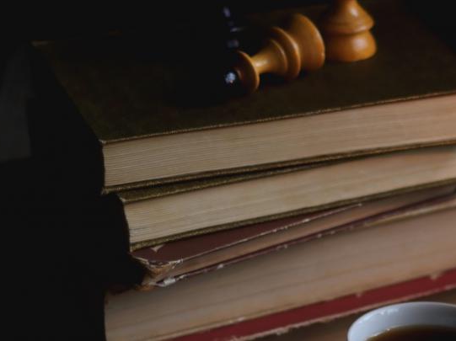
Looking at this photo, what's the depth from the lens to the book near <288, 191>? about 97.8 cm
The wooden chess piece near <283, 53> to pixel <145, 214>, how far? about 12.4 cm
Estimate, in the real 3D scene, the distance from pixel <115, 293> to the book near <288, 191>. about 10.5 cm
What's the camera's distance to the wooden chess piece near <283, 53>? about 100.1 cm
